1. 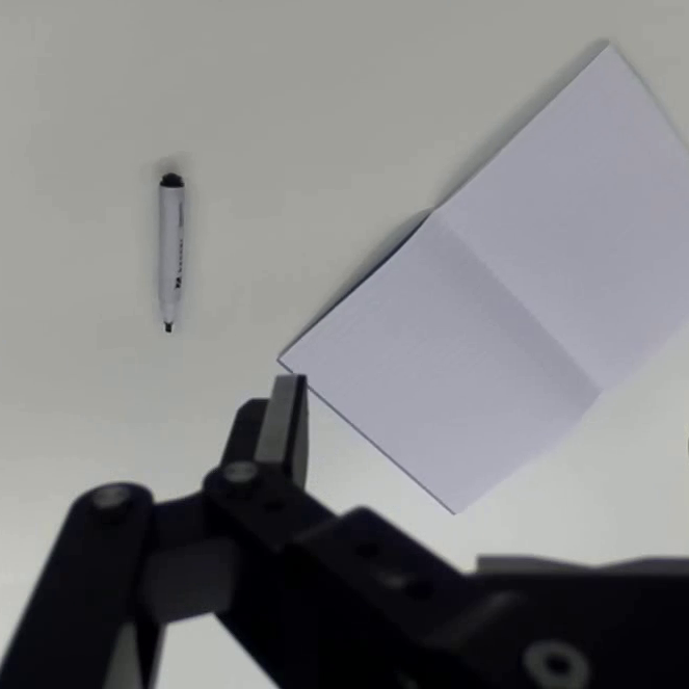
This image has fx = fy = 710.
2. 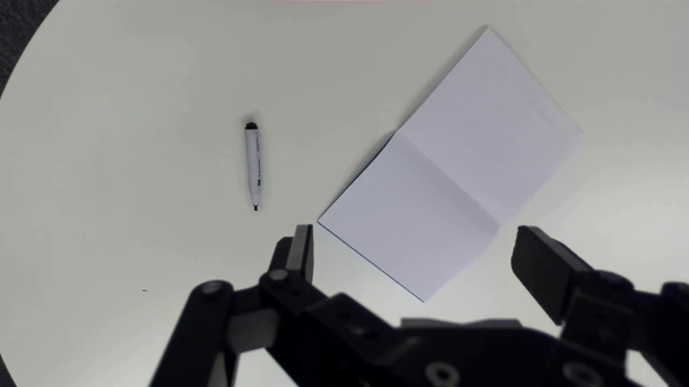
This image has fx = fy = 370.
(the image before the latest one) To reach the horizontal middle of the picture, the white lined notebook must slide left.
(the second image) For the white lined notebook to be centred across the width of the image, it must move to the left.
